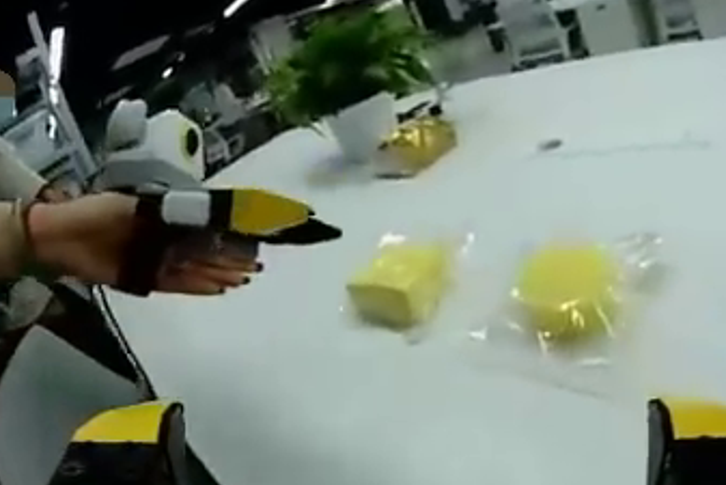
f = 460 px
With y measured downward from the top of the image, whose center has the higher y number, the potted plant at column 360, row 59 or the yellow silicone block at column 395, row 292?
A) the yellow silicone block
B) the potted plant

A

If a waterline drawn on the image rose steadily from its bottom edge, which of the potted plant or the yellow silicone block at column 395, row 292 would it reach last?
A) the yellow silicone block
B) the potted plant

B

